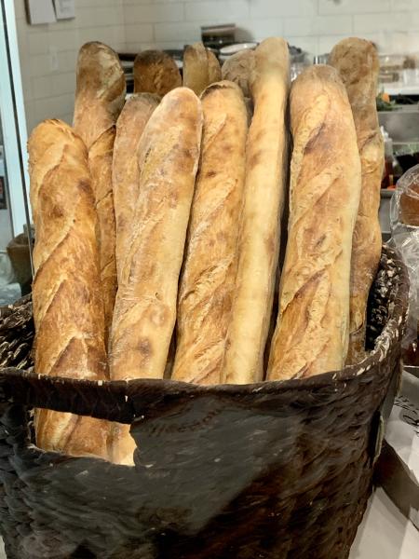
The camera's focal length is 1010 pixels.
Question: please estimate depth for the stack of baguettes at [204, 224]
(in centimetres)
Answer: 114 cm

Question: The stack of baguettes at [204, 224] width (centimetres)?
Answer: 42 cm

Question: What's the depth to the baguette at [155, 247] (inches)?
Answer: 44 in

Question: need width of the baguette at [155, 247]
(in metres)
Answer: 0.06 m

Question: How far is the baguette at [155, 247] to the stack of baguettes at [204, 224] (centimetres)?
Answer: 7 cm

